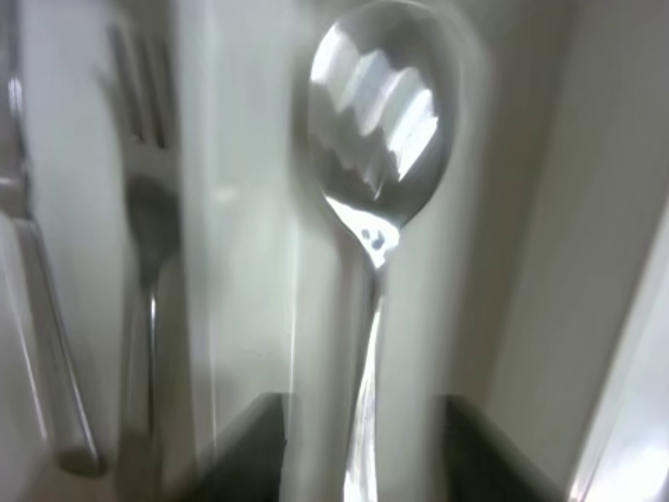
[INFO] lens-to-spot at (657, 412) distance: 16.0 centimetres
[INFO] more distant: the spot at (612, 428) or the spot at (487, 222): the spot at (612, 428)
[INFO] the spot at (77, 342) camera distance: 17.6 centimetres
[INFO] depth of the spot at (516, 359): 15.7 centimetres
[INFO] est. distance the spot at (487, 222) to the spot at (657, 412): 10.0 centimetres
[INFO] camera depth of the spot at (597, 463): 17.2 centimetres
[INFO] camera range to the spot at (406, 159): 13.5 centimetres
